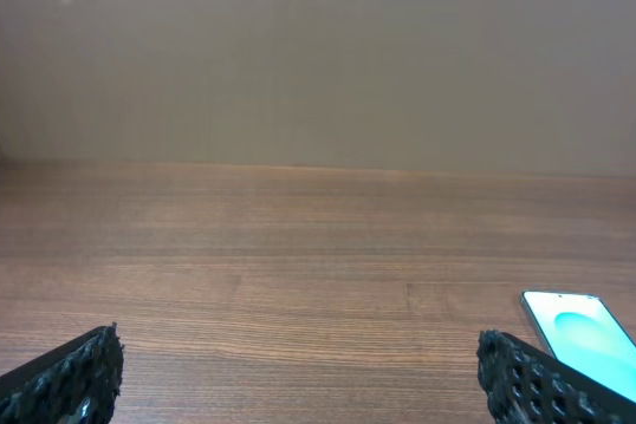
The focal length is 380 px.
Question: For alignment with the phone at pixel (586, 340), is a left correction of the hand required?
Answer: No.

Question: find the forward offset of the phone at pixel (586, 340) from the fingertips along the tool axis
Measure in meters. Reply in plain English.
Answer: Still 0.164m.

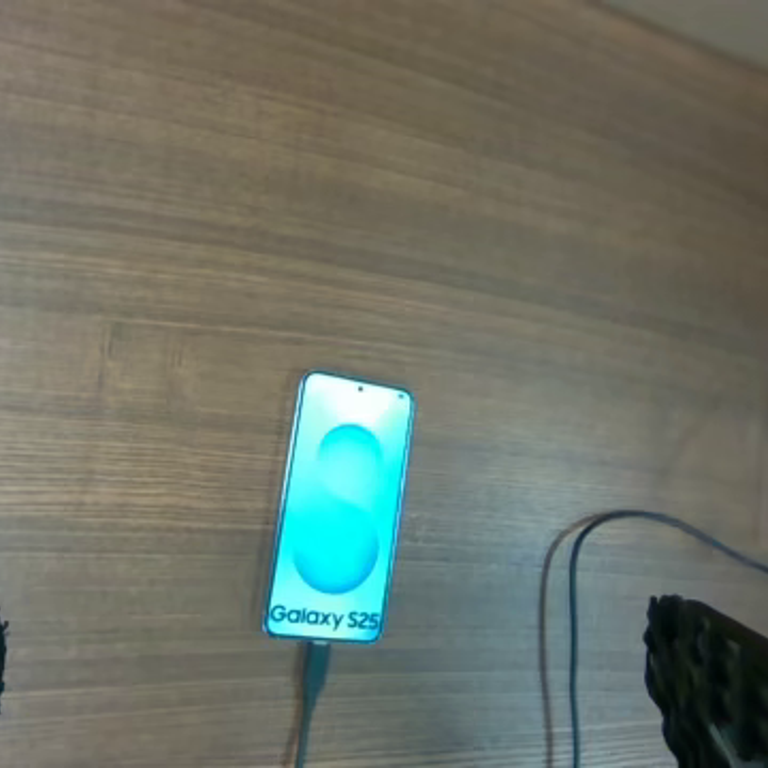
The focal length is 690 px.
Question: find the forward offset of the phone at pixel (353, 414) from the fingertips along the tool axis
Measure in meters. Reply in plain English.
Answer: Still 0.279m.

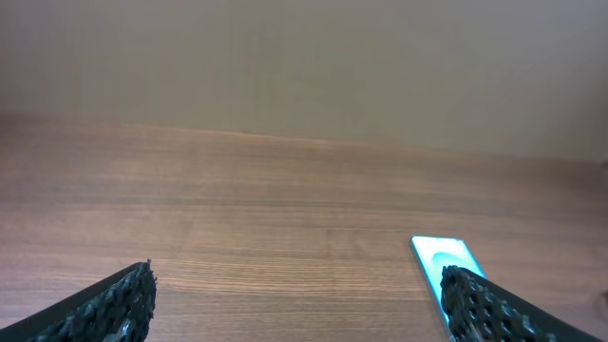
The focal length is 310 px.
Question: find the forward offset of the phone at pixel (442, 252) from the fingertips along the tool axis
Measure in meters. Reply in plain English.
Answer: Still 0.220m.

